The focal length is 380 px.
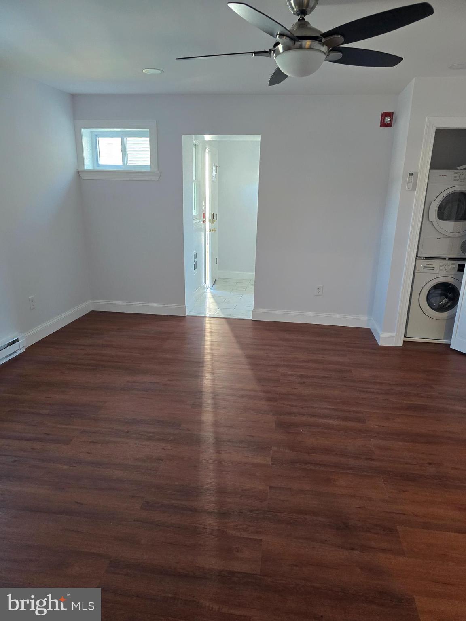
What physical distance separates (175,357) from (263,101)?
2810mm

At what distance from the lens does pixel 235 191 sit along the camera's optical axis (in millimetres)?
6477

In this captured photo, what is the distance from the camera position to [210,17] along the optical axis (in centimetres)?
217

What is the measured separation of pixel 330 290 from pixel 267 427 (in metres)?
2.37

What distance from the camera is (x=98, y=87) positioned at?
3.84 meters

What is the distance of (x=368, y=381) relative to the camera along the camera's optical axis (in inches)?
126

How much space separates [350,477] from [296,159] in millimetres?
3275

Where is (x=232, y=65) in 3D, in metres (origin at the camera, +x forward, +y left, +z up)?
(2.97, 0.00, 1.91)

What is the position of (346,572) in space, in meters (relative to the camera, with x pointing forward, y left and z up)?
(1.59, -0.47, -1.09)

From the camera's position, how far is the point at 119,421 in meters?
2.59

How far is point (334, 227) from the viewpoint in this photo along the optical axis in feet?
14.1

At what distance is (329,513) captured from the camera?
189 centimetres

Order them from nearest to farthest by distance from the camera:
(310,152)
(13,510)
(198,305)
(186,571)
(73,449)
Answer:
(186,571)
(13,510)
(73,449)
(310,152)
(198,305)

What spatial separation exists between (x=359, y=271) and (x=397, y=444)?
2381 millimetres

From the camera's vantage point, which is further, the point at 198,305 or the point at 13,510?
the point at 198,305

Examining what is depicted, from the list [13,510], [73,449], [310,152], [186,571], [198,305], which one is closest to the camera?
[186,571]

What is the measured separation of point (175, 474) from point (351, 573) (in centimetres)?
99

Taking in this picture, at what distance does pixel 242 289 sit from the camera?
20.3 feet

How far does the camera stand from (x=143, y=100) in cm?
416

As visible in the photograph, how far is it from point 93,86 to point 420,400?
415 cm

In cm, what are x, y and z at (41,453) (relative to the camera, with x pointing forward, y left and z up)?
(228, 114, -85)

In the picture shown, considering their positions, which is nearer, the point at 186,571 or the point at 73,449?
the point at 186,571

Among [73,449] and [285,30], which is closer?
[285,30]
